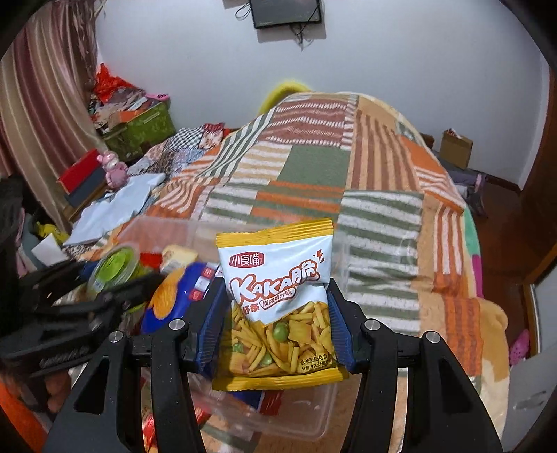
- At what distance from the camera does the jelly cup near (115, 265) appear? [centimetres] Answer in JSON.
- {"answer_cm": 13.0}
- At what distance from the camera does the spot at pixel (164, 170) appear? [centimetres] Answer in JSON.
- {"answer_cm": 88.3}
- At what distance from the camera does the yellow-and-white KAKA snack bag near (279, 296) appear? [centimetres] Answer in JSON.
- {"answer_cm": 9.7}
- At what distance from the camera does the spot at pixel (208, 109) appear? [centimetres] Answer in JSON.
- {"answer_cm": 141.6}
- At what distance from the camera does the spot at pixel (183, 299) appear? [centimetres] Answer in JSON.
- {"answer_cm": 11.9}
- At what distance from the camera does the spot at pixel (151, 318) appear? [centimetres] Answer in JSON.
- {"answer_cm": 11.0}
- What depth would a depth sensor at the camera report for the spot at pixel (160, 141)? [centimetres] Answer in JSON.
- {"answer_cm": 141.9}
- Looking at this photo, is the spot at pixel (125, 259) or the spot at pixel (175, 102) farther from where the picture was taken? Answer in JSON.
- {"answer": "spot at pixel (175, 102)"}
